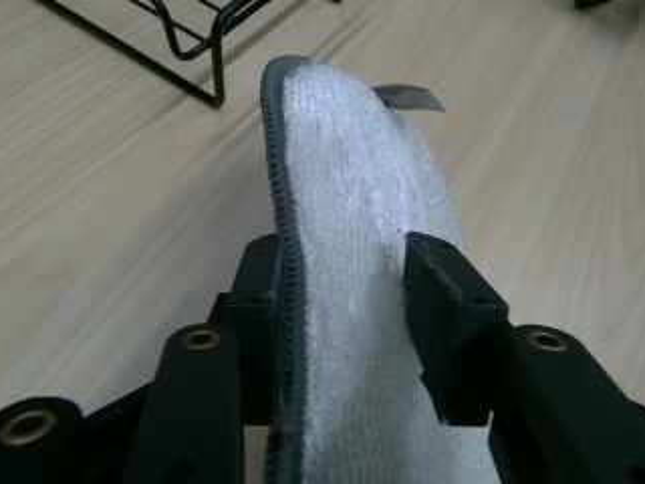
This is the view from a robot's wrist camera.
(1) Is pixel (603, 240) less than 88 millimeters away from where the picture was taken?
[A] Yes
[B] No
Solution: [B]
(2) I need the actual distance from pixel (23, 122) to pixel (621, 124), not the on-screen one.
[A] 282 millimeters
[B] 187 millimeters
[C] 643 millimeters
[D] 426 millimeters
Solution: [A]
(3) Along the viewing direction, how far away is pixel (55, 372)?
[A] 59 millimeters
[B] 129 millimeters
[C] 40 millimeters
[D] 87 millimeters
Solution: [B]
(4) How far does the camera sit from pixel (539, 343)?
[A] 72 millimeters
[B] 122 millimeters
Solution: [A]
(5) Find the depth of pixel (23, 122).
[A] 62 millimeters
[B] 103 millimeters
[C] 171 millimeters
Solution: [C]
